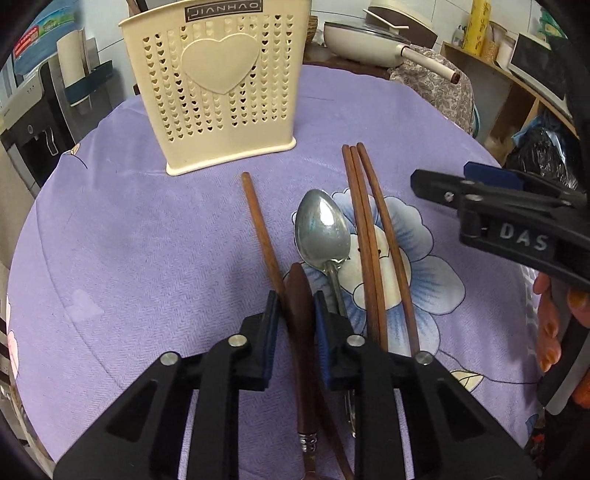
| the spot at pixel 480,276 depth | 13.8cm |
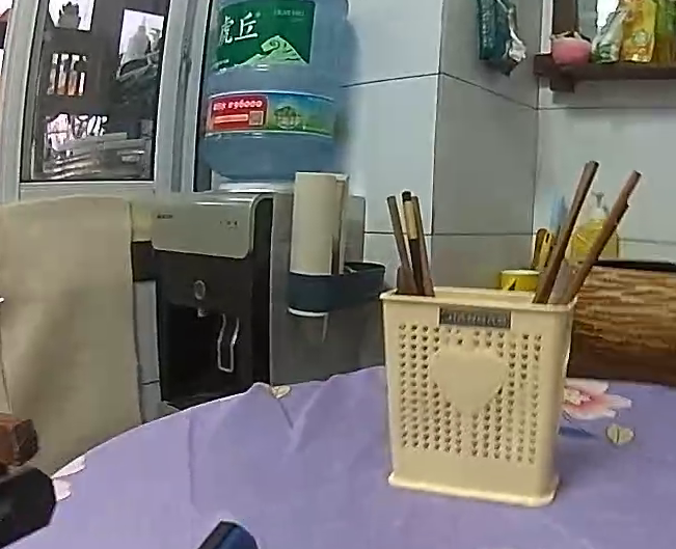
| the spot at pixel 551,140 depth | 138.8cm |
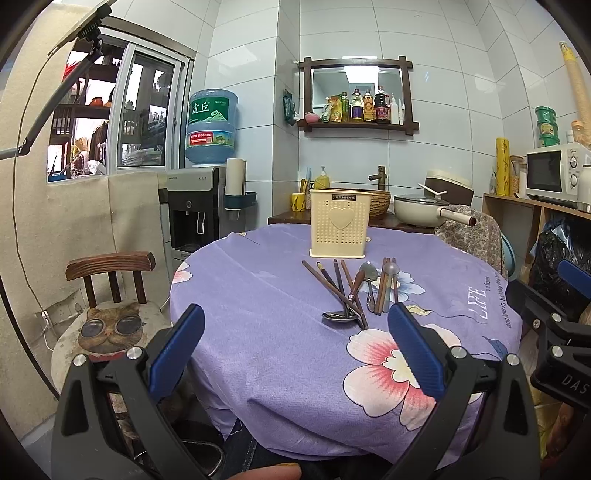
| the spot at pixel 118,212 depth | 76.3cm |
